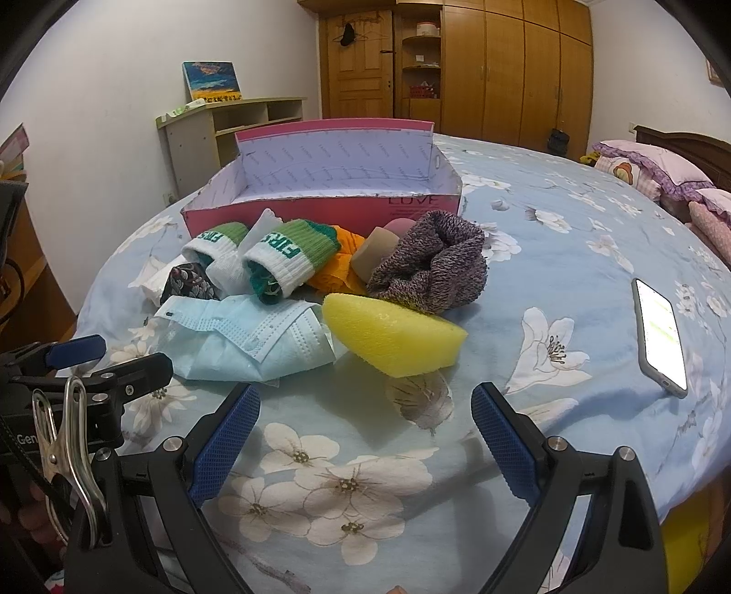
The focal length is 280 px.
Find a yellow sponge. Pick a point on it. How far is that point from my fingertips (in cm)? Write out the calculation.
Where the fingertips would meet: pixel (368, 384), depth ≈ 12.9 cm
Yellow sponge: pixel (392, 338), depth ≈ 12.3 cm
Ahead = object depth - fingertip depth = 12.3 - 12.9 = -0.6 cm
Right of the fingertips ≈ 1.1 cm
Down from the fingertips ≈ -2.3 cm
Distance = √(ahead² + right² + down²) = √((-0.6)² + 1.1² + (-2.3)²) = 2.6 cm
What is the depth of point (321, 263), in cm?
17.8
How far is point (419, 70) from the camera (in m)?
2.262
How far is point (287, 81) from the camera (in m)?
2.000
